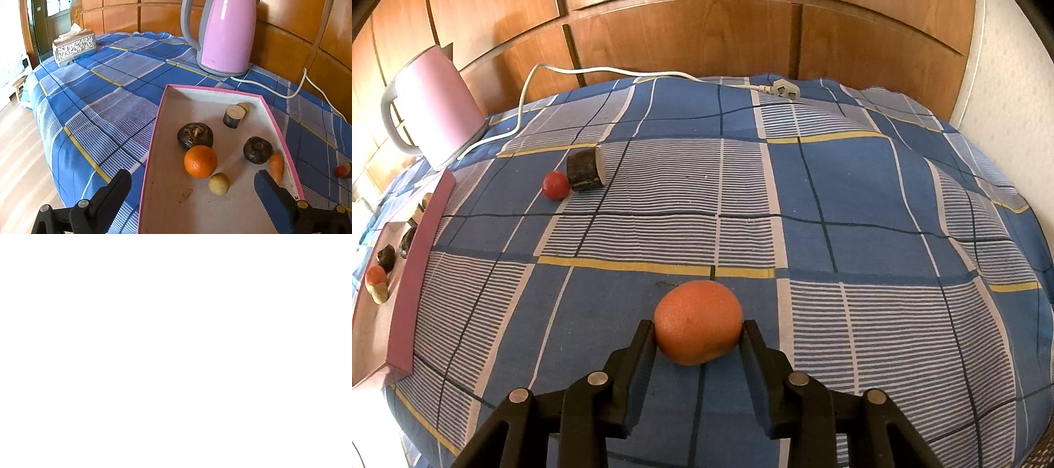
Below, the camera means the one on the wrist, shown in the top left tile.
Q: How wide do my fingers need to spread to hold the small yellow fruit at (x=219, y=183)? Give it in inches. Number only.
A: 1.0
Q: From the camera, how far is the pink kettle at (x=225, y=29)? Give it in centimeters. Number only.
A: 29.8
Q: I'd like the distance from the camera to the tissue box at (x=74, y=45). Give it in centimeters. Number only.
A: 37.5
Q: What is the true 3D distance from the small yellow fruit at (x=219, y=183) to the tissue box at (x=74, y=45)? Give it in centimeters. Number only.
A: 59.4
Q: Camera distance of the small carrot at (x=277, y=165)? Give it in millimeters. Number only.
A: 188
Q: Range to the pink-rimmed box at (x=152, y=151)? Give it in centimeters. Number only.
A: 18.3
